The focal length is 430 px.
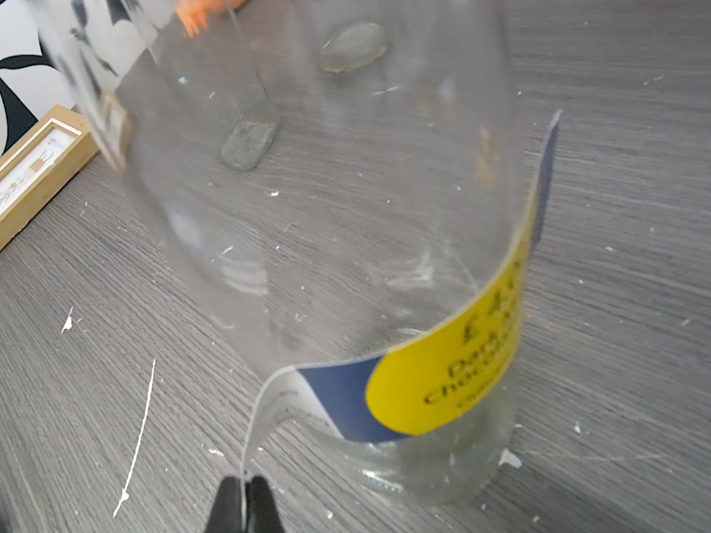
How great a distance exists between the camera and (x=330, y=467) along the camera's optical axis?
0.185 metres

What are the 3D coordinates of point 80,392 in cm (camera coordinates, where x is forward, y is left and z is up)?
(23.4, 16.9, -7.3)

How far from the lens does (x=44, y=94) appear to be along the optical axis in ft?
1.636

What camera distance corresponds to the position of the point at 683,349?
7.32 inches

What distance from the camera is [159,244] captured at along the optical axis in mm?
284

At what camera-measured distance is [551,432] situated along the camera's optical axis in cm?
17.9

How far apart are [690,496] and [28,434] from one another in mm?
307

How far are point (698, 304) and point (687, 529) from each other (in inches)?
2.93

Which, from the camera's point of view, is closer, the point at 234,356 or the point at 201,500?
the point at 201,500

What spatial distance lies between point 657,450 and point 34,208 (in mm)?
467

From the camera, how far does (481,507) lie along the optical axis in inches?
6.67

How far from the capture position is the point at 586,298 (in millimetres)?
203

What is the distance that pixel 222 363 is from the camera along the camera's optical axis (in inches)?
8.81

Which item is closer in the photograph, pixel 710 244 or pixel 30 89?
pixel 710 244

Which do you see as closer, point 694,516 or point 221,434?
point 694,516

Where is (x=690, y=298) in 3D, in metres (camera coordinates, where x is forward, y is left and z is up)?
(0.195, -0.120, -0.010)

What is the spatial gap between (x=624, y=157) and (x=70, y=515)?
0.318 m
